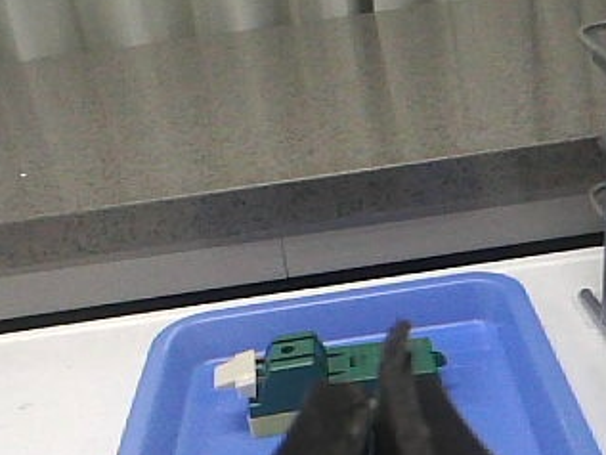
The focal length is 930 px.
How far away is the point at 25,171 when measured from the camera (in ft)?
2.747

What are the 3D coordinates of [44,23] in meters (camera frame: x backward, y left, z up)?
(-1.188, 0.318, 0.252)

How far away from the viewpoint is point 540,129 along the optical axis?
2.392 ft

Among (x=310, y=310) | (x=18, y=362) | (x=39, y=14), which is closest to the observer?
(x=310, y=310)

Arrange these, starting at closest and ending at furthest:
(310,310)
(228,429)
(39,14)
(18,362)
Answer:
(228,429) → (310,310) → (18,362) → (39,14)

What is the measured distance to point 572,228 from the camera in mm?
735

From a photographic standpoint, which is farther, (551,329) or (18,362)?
(18,362)

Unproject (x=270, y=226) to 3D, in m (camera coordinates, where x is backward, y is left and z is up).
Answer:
(-0.737, 0.025, 0.001)

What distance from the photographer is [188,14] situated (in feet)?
3.985

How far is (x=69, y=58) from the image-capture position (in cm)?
120.5

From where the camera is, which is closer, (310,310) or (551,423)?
(551,423)

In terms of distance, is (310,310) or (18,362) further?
(18,362)

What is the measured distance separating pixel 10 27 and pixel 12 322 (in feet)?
1.738

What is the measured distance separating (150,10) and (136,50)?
5.3 centimetres

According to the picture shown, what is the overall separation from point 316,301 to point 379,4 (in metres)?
0.613

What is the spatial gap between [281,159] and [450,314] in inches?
7.68

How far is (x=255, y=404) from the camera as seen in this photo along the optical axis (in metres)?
0.578

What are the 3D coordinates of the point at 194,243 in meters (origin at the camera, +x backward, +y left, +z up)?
(-0.745, 0.085, -0.013)

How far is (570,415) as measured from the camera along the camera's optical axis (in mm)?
506

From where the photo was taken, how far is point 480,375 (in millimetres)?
602

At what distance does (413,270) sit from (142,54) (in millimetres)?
557

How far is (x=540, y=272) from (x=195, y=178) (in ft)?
0.923

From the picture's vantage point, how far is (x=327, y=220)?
73.3 cm
